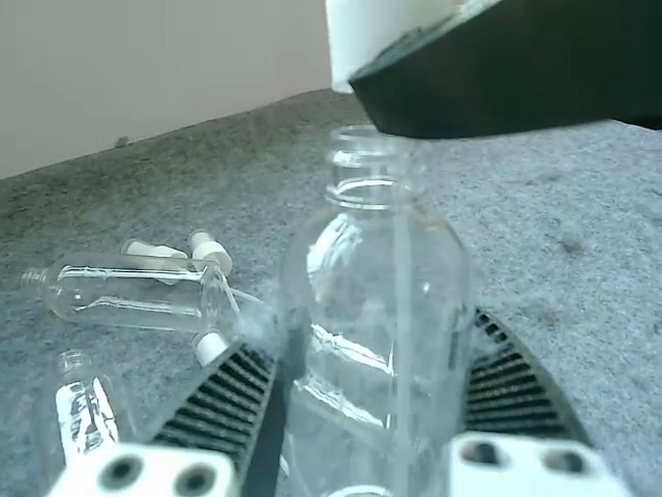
Estimate the camera's range to the surface at (x=627, y=250). A rough figure will do.
0.34 meters.
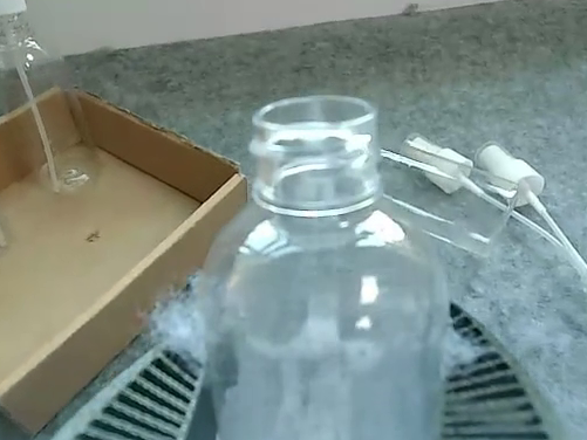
Estimate the camera's range to the shallow brown cardboard box @ (x=122, y=325). A rough figure will do.
0.24 meters.
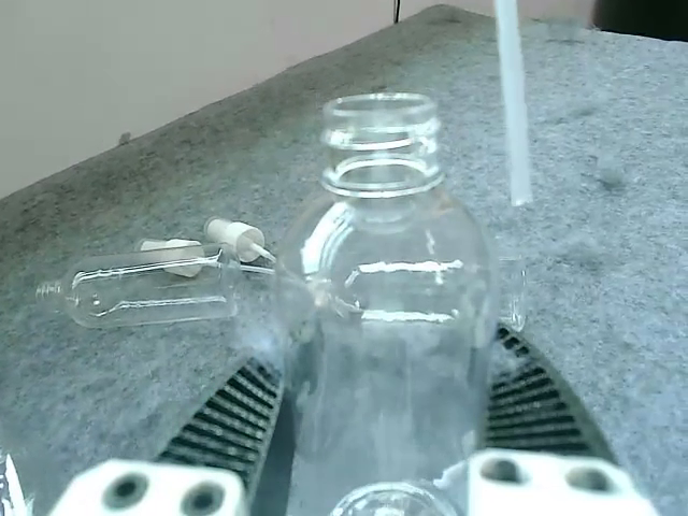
Estimate the camera's range to the surface at (x=125, y=421). A rough figure will do.
0.23 meters.
